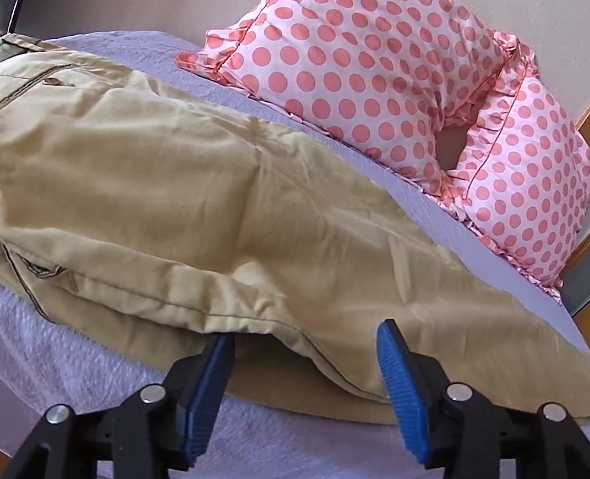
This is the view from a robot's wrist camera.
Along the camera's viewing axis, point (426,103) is 21.0 in out.
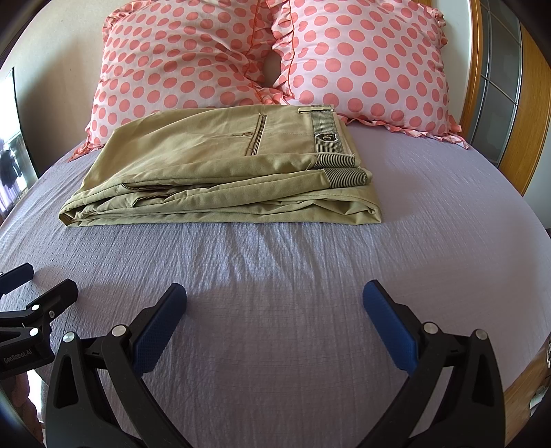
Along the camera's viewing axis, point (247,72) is 15.6 in out.
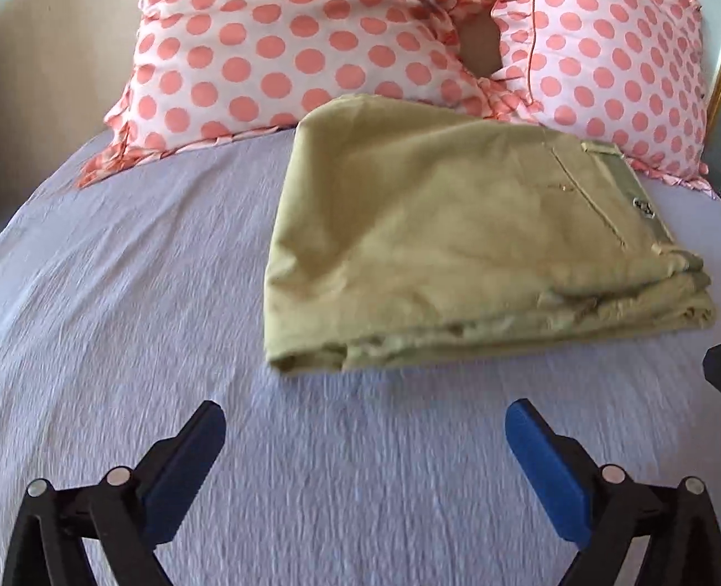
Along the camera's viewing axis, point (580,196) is 8.6 in out.
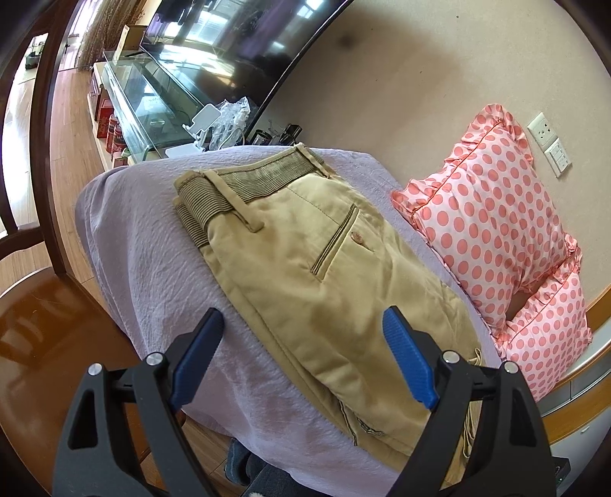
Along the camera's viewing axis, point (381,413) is 4.2 in out.
